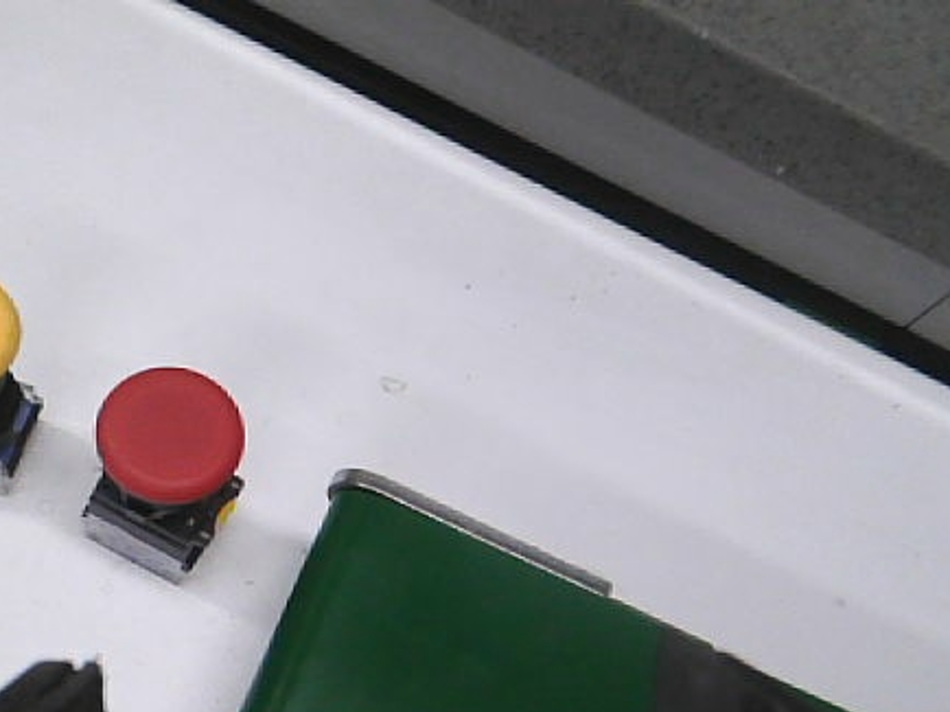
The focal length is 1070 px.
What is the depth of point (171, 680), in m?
0.33
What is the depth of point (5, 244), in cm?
36.9
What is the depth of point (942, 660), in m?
0.40
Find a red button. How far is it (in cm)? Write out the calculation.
Location: (169, 432)
Edges: (97, 435), (244, 435)
Apparent span = 244 - 97 = 147 px
Physical span ≈ 3.7 cm
Distance from the camera = focal length * physical span / apparent span = 1070 * 3.7 / 147 = 26.9 cm
